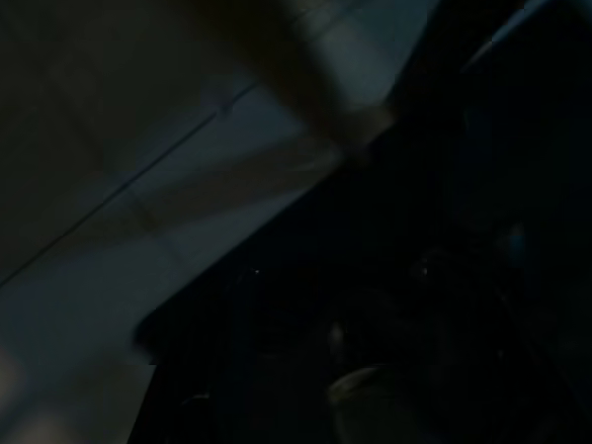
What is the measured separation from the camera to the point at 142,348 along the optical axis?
0.718 metres

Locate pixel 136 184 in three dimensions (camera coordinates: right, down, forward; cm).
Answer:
(-28.7, -6.8, 74.0)

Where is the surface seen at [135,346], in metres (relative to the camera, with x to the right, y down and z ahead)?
(-0.281, 0.217, 0.720)

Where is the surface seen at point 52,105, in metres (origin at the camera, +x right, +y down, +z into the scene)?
(-0.479, -0.229, 0.805)

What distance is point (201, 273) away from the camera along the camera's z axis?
709 millimetres

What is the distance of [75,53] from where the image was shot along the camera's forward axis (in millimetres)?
805

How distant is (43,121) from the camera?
0.804m

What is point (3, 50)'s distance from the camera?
821 millimetres

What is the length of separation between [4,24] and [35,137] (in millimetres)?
242

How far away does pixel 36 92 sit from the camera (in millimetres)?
811

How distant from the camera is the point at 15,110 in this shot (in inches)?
32.03

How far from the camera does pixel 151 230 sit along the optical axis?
72.3cm

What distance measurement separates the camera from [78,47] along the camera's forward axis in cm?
80.5
